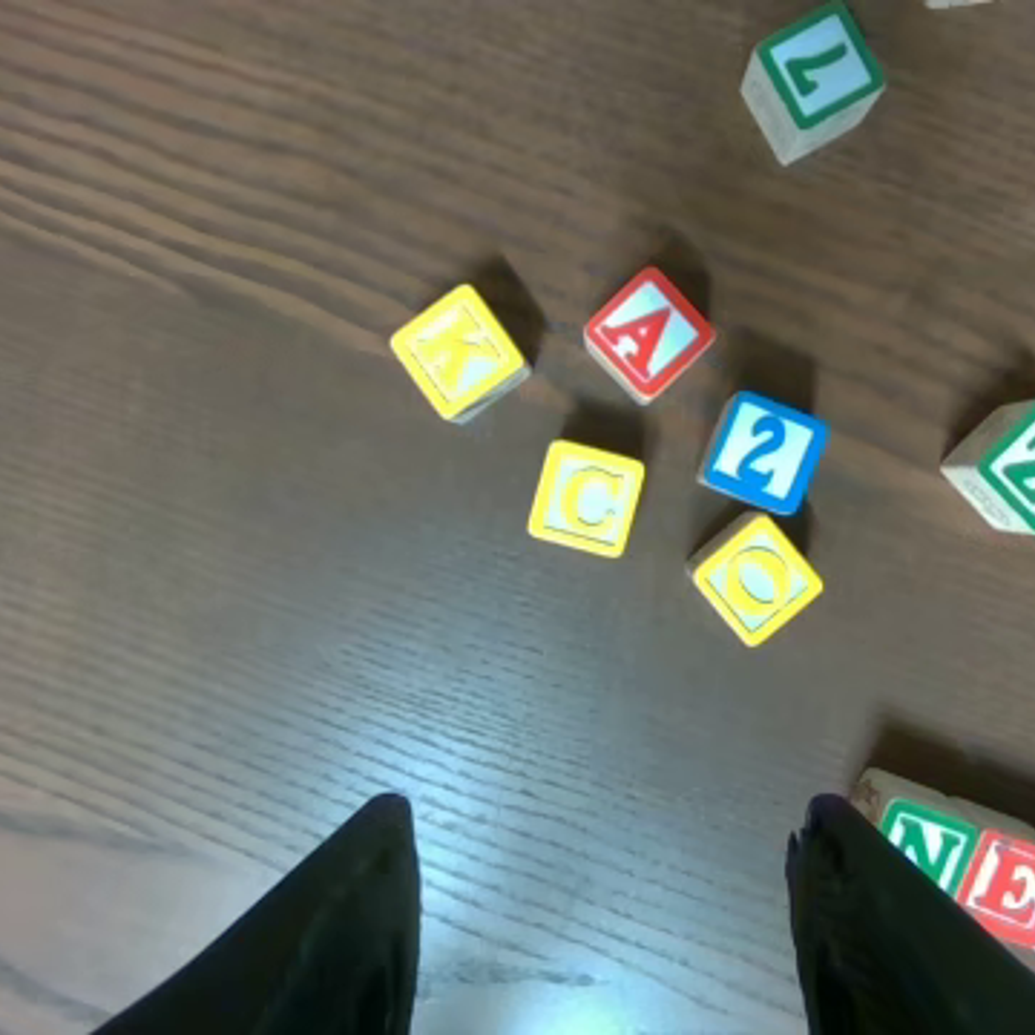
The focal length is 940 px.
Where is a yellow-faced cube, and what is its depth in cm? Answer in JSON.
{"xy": [751, 573], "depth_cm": 28.0}
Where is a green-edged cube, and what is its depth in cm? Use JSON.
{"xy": [1027, 464], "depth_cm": 27.8}
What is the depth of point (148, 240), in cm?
30.7
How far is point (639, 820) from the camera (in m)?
0.32
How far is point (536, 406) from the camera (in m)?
0.31
